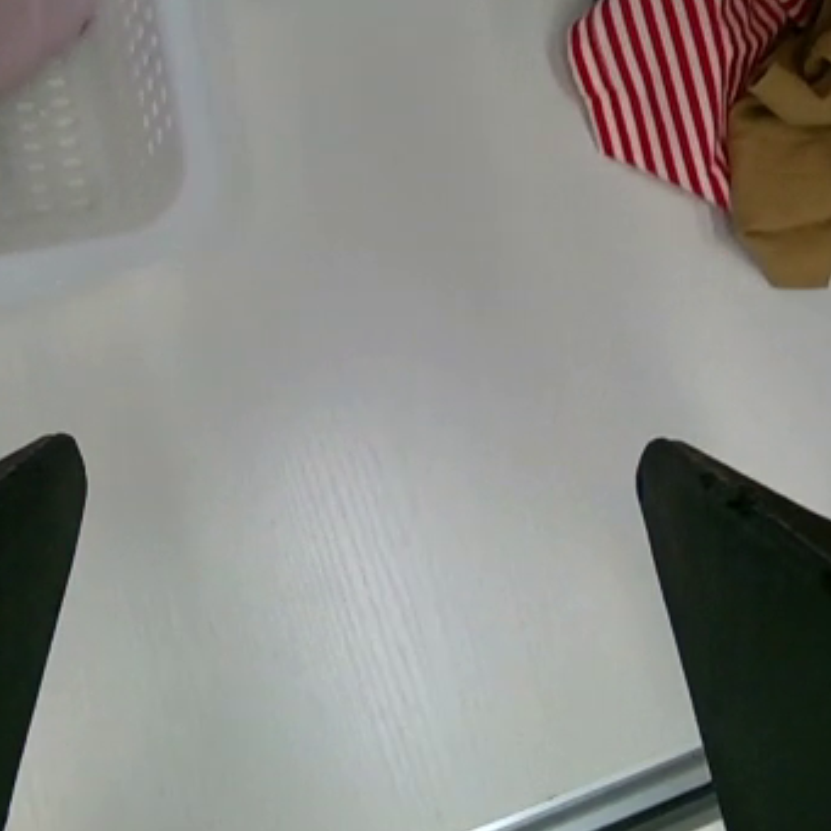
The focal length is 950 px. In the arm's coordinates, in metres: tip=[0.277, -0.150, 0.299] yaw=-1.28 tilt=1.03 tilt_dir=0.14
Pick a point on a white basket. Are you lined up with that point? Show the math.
White basket: at (98, 159)
Going straight down, the gripper lands at: (220, 467)
Error right in the image ≈ -0.060 m
Error up in the image ≈ 0.136 m
Image right, in the arm's axes = (cos(yaw), sin(yaw)) = (cos(-1.28), sin(-1.28)) = (0.287, -0.958)
Image up, in the arm's axes = (-sin(yaw), cos(yaw)) = (0.958, 0.287)
Move = error right × image right + error up × image up = -0.060 × (0.287, -0.958) + 0.136 × (0.958, 0.287) = (0.113, 0.097) m
Target = tip + move = (0.277, -0.150) + (0.113, 0.097) = (0.390, -0.053) m
Distance to move = √(0.113² + 0.097²) = 0.149 m
Lined up (within 0.02 m)? 0.149 ≥ 0.02, so no
